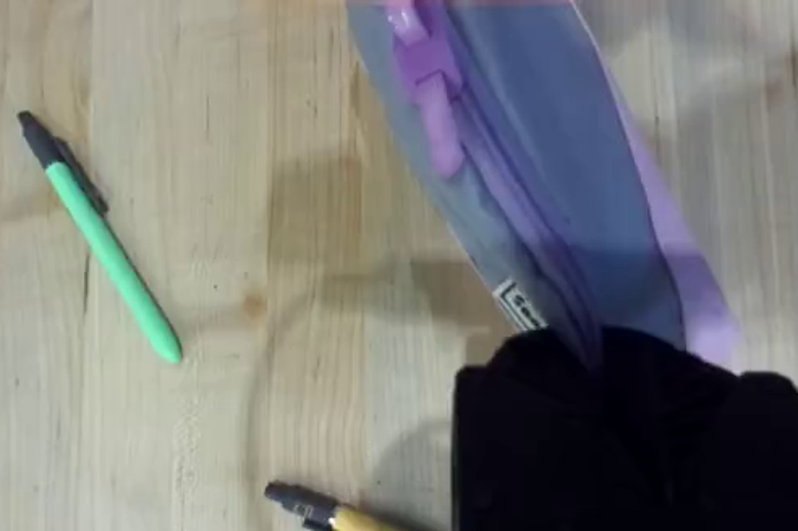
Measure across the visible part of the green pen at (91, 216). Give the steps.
Actual size: about 14.6 cm
Edge pixels: (28, 111), (179, 361)
Apparent size = sqrt((179 - 28)^2 + (361 - 111)^2) = 292 px
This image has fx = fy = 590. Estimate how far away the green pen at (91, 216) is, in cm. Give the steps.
Distance from the camera = focal length * actual size / apparent size = 590 * 14.6 / 292 = 29.5 cm
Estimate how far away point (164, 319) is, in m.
0.277
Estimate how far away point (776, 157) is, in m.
0.261
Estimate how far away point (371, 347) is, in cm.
27.0
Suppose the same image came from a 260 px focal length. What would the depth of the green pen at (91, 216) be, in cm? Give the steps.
Distance from the camera = focal length * actual size / apparent size = 260 * 14.6 / 292 = 13.0 cm
